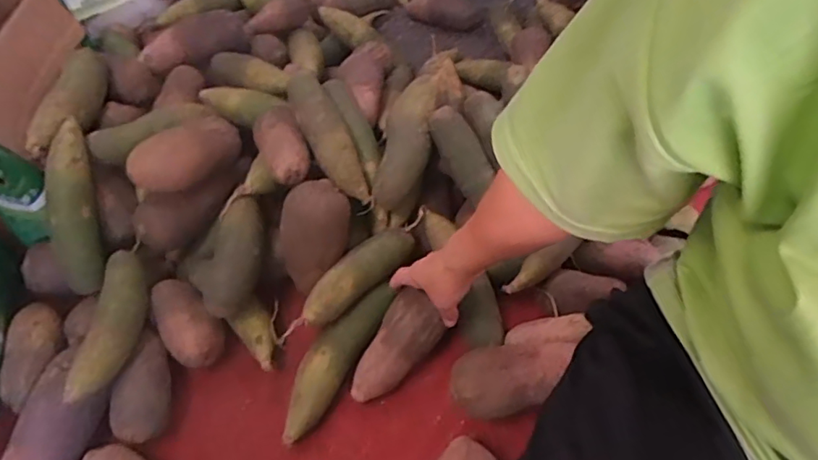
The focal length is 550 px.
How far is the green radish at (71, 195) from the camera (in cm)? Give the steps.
Opposite edges: (64, 121), (88, 294)
Physical size ≈ 22.3 cm
Apparent size = sqrt((88 - 64)^2 + (294 - 121)^2) = 175 px
Depth = focal length * physical size / apparent size = 550 * 22.3 / 175 = 70.1 cm
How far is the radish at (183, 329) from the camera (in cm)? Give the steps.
Opposite edges: (154, 286), (215, 361)
Physical size ≈ 12.3 cm
Apparent size = sqrt((215 - 154)^2 + (361 - 286)^2) = 97 px
Depth = focal length * physical size / apparent size = 550 * 12.3 / 97 = 69.7 cm
